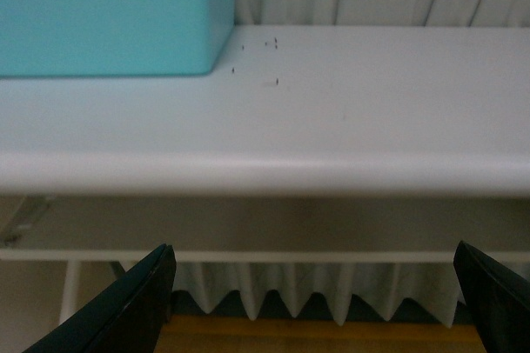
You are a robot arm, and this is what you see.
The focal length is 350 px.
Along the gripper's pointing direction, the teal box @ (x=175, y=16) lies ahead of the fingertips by 0.273m.
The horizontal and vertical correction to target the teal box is 0.104m left and 0.035m up.
